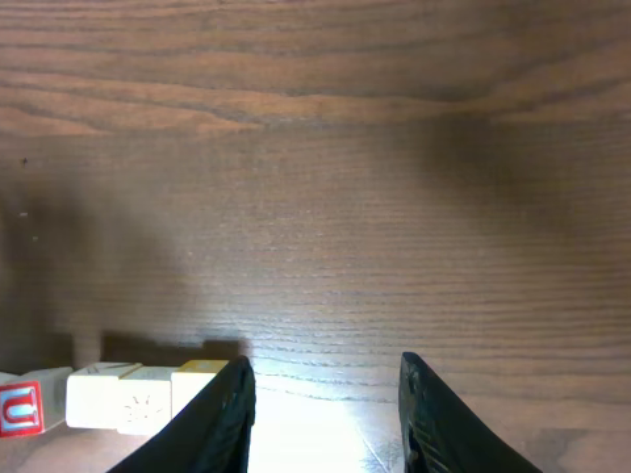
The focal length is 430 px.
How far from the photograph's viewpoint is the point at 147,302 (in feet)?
0.885

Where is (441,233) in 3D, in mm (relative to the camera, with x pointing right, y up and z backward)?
(75, 2, -255)

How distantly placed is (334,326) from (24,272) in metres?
0.206

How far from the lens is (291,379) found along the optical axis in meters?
0.260

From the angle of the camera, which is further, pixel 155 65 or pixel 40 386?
pixel 155 65

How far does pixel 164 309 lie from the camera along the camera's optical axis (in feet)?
0.881

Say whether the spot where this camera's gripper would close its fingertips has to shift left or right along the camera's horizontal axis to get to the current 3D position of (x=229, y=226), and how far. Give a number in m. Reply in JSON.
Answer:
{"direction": "left", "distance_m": 0.054}

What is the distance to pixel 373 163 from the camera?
260 mm

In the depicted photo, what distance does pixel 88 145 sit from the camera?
0.915 ft

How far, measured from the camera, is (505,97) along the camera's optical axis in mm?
254

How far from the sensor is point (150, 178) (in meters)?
0.274

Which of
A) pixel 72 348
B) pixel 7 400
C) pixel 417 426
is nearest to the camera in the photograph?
pixel 417 426

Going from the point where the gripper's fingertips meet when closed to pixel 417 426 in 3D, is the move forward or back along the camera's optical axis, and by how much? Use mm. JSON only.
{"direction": "back", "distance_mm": 19}

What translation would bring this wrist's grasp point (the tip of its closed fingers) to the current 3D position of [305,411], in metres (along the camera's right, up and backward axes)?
(-0.006, -0.072, -0.163)

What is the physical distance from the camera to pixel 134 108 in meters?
0.277

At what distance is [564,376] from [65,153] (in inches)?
13.40

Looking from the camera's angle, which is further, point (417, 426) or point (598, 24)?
point (598, 24)

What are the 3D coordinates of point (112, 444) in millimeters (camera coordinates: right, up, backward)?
(-128, -132, -268)

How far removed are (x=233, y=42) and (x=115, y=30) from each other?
0.267 ft

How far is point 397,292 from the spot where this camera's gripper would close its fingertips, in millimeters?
168

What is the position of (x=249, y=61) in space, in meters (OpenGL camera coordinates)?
(-0.042, 0.112, -0.271)

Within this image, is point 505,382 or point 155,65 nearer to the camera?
point 505,382

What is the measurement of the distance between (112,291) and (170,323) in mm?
44

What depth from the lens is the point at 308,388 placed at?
259 mm

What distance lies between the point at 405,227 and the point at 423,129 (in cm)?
6.1

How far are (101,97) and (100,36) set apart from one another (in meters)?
0.042

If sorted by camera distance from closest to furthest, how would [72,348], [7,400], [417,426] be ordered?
[417,426], [7,400], [72,348]
